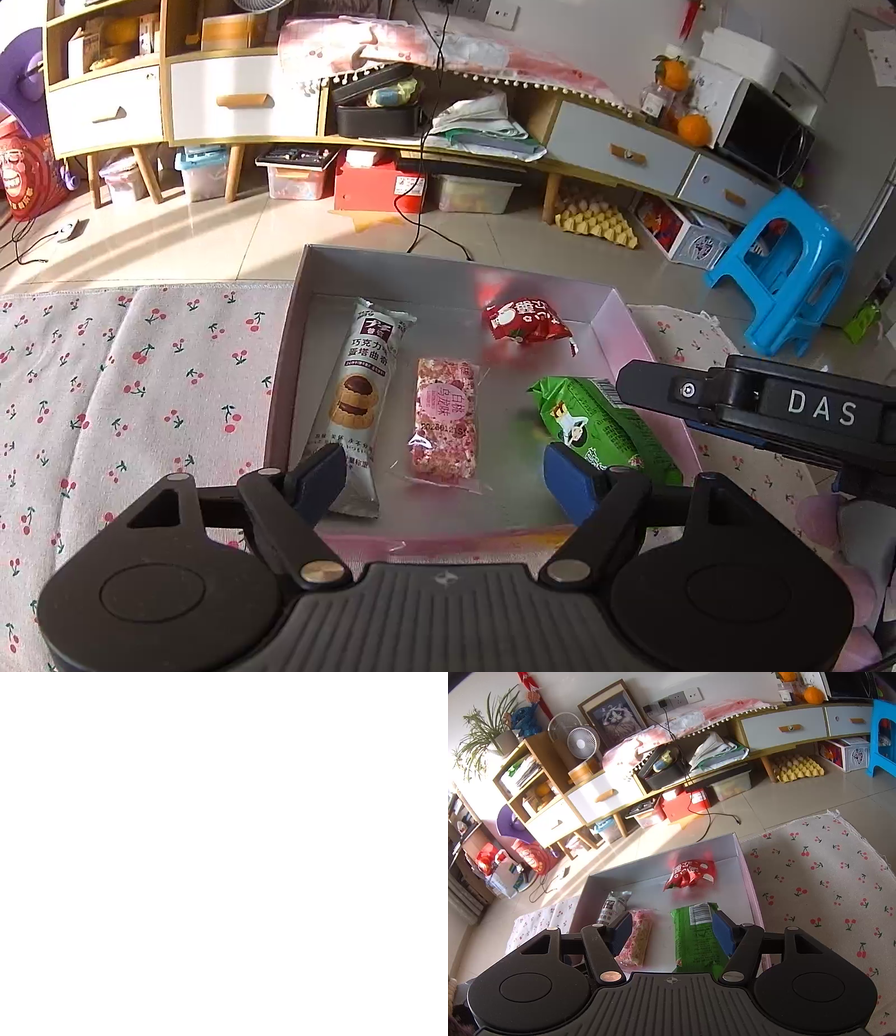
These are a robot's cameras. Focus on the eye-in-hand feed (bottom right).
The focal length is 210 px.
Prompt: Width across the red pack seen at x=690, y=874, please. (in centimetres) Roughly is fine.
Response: 4 cm

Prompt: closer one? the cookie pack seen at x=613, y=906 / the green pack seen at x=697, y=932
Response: the green pack

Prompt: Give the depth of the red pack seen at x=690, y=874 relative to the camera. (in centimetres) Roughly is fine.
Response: 27 cm

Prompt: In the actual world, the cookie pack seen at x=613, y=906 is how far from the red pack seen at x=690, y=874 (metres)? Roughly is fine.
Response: 0.12 m

